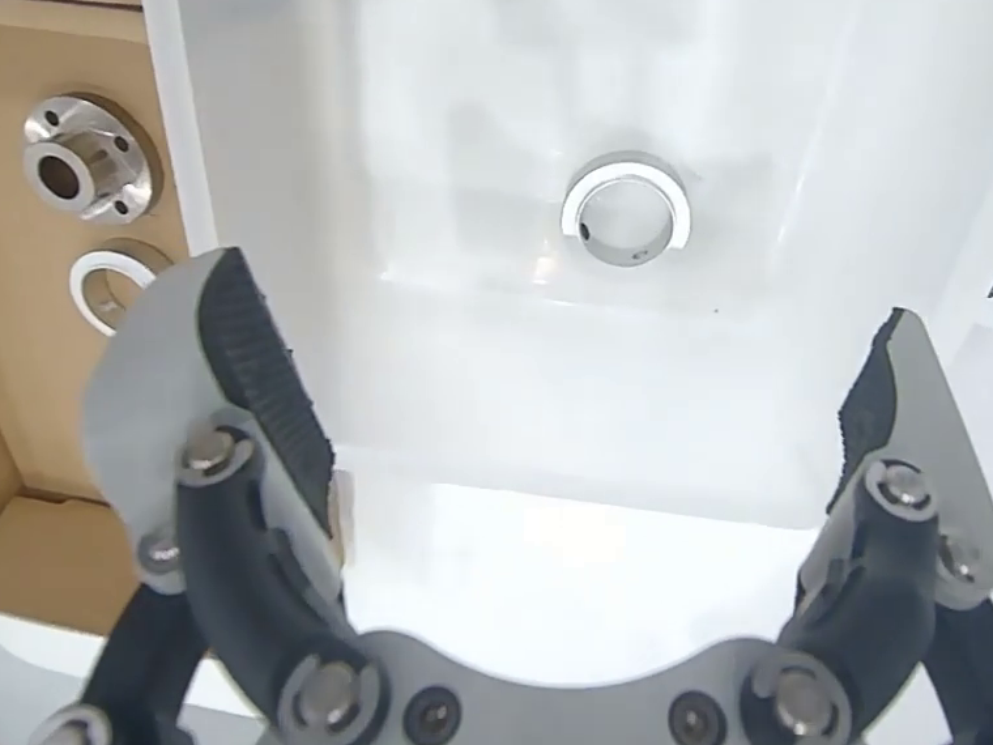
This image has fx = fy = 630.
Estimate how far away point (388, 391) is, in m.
0.256
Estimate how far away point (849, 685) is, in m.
0.063
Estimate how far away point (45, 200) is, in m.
0.244
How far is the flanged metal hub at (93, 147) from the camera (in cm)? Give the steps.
Real span ~ 5.1 cm
Edges: (93, 94), (93, 221)
Apparent span = 221 - 94 = 127 px
Depth = focal length * real span / apparent span = 630 * 5.1 / 127 = 25.3 cm
